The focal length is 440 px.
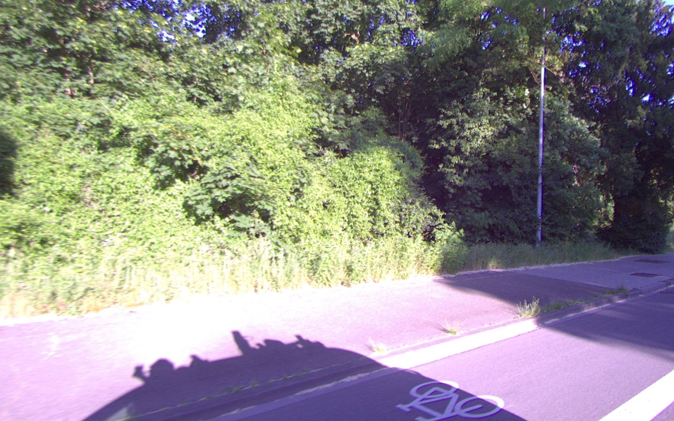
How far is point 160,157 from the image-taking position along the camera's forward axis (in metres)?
9.33

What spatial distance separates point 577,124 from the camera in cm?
1651

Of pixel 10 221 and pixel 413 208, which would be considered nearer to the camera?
pixel 10 221

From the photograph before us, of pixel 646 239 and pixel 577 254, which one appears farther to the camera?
pixel 646 239

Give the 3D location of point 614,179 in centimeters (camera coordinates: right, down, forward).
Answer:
(1173, -127, 1846)

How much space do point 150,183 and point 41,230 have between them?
2582 mm

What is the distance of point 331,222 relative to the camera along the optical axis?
37.8 ft

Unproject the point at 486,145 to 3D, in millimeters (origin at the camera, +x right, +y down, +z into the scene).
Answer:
(5016, -2100, 14709)

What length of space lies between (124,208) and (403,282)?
6300 millimetres

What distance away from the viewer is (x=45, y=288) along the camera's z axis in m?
6.16

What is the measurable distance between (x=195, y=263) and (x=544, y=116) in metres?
13.6

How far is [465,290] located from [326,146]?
771cm

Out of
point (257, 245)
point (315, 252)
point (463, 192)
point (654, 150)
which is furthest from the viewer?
point (654, 150)

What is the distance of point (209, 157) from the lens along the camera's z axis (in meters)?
9.74

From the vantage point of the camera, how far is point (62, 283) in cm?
597

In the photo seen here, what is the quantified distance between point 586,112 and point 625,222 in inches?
208

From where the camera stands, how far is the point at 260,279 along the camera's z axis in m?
7.61

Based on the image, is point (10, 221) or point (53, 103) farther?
point (53, 103)

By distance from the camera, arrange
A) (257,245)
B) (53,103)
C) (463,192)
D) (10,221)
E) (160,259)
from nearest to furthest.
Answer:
(10,221)
(160,259)
(257,245)
(53,103)
(463,192)

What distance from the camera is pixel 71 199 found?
9.47m

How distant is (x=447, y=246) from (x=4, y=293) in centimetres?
972

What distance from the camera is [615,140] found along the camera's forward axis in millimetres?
17911

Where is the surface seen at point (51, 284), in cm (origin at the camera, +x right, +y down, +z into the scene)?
(-400, 100, 610)
